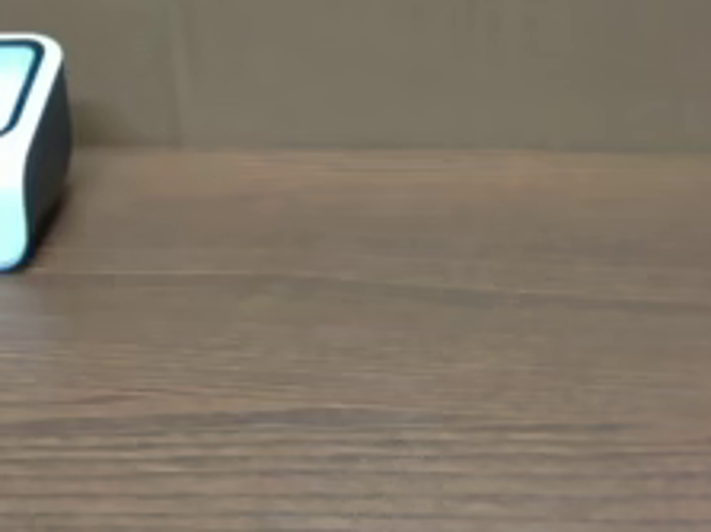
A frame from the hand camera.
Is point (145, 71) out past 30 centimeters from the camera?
yes
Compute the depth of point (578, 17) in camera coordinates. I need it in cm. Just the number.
59.2
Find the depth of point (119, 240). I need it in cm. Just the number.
54.0
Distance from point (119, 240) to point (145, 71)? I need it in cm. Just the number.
14.0
